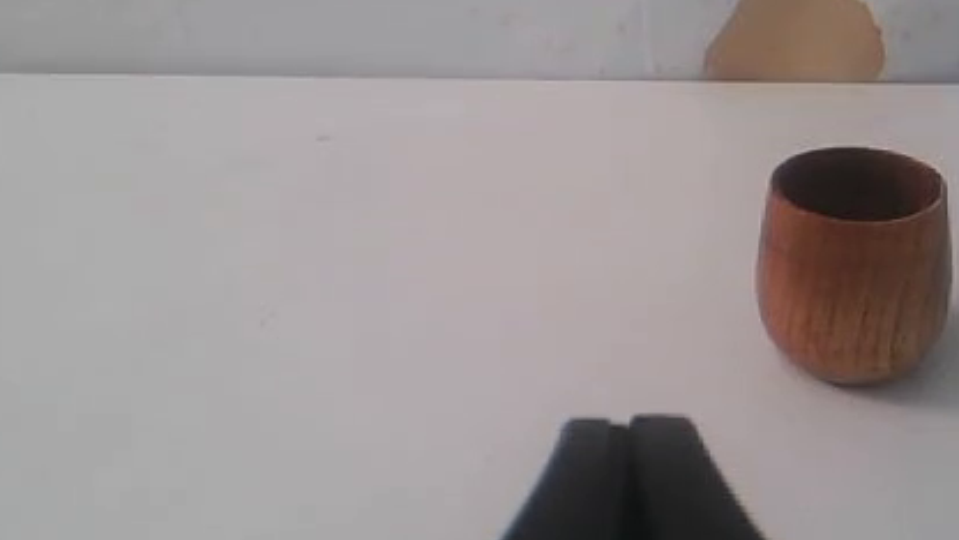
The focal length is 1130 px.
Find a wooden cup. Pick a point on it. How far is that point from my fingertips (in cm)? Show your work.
Where the fingertips would meet: pixel (623, 480), depth ≈ 12.0 cm
Wooden cup: pixel (854, 280), depth ≈ 41.8 cm
Ahead = object depth − fingertip depth = 41.8 − 12.0 = 29.8 cm
Right of the fingertips ≈ 8.9 cm
Down from the fingertips ≈ 0.6 cm
Total distance = √(ahead² + right² + down²) = √(29.8² + 8.9² + 0.6²) = 31.1 cm
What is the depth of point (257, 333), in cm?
49.8
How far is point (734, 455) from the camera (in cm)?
41.8
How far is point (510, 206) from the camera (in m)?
0.60
